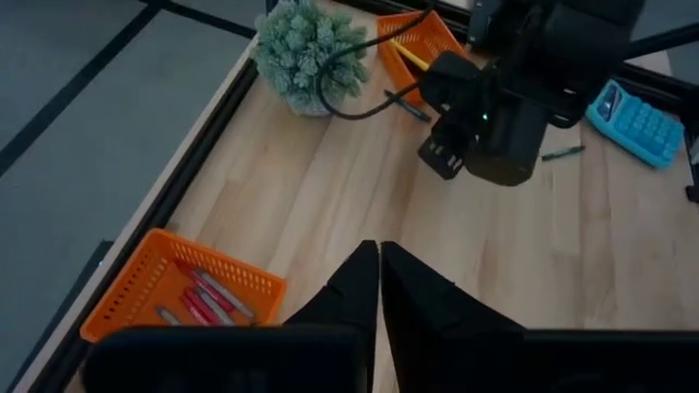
- What distance is there between the spot at pixel (252, 85) and the crayon bin near (130, 300)?
A. 7.7 inches
B. 13.3 inches
- B. 13.3 inches
- For this image, determine the depth of the crayon bin near (130, 300).
A. 14.1 inches
B. 6.4 inches
- A. 14.1 inches
- Depth check: is the spot at pixel (583, 87) in front of the spot at pixel (310, 97) from the camera's point of view?
A. No
B. Yes
- B. Yes
- Which has the larger depth value, the spot at pixel (683, 201) or the spot at pixel (158, 139)?
A. the spot at pixel (158, 139)
B. the spot at pixel (683, 201)
- A. the spot at pixel (158, 139)
- How far does the spot at pixel (245, 284) sit from the spot at pixel (683, 201)?
A. 16.5 inches
B. 26.6 inches
- B. 26.6 inches
- So how much further back is the spot at pixel (115, 88) than the spot at pixel (245, 284), then?
A. 23.0 inches
B. 42.9 inches
C. 12.4 inches
- B. 42.9 inches
